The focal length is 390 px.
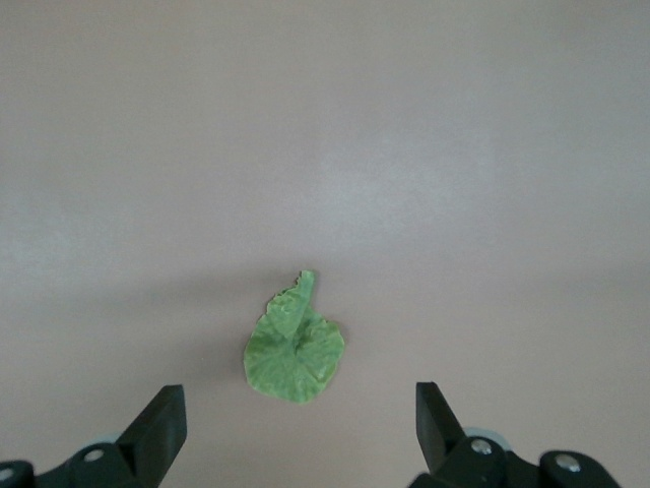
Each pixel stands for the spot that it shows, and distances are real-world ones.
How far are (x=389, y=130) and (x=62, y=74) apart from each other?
371 mm

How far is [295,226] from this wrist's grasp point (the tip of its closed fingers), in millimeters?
295

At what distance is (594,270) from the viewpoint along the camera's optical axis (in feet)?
1.493

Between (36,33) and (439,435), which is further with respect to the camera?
(36,33)

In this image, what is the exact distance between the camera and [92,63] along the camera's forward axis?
1.427 ft

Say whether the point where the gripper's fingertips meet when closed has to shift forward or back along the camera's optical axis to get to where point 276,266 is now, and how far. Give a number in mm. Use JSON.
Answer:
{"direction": "forward", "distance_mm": 283}

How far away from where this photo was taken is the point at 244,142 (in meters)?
0.441

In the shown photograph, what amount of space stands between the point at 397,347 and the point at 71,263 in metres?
0.383

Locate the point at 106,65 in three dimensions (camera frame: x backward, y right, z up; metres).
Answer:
(-0.435, -0.247, 0.201)

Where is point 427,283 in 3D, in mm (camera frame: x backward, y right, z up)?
(-452, 115, -43)

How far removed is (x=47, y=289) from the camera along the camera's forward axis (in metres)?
0.441

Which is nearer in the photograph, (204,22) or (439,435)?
(439,435)

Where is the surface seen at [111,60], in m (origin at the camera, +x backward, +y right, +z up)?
(-0.435, -0.242, 0.207)

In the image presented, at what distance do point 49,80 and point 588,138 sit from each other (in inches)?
24.23

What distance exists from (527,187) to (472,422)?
0.280 metres

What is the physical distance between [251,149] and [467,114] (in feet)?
0.817

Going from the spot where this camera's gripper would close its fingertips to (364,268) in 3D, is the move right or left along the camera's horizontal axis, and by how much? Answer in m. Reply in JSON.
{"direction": "right", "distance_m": 0.053}

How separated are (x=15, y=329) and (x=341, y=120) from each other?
1.441 ft

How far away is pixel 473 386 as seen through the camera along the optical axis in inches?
17.95

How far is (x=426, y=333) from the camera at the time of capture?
453 mm

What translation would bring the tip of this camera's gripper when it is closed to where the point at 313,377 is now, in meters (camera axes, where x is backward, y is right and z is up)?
(-0.287, -0.005, -0.092)

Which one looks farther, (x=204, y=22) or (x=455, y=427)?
(x=204, y=22)

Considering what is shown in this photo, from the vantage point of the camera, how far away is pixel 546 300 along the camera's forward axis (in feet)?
1.493

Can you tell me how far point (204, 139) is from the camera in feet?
1.444

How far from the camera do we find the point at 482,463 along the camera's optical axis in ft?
0.319
